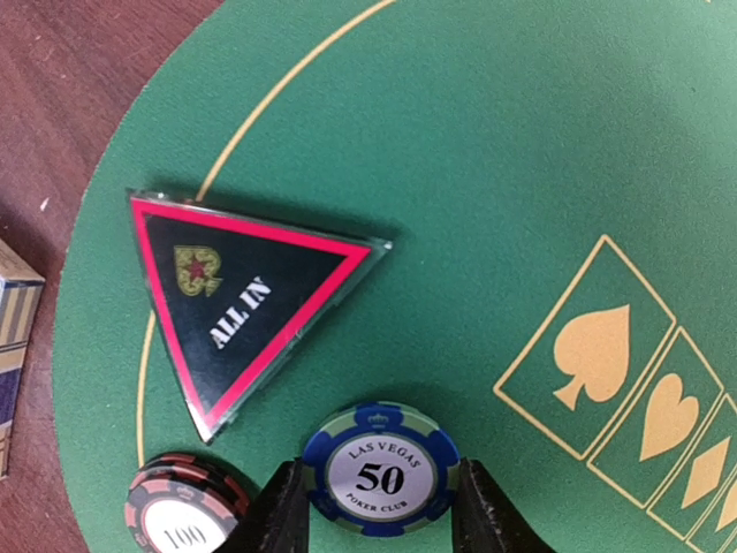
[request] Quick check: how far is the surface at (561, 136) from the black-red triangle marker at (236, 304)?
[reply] about 9.7 cm
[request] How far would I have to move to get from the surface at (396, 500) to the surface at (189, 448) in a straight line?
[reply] about 5.9 cm
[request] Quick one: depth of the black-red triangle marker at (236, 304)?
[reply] about 8.4 cm
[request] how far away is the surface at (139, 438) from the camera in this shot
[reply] about 9.3 cm
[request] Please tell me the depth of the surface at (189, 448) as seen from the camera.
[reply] about 9.4 cm
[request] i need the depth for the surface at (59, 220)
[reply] about 9.4 cm
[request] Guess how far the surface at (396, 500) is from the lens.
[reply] about 8.6 cm
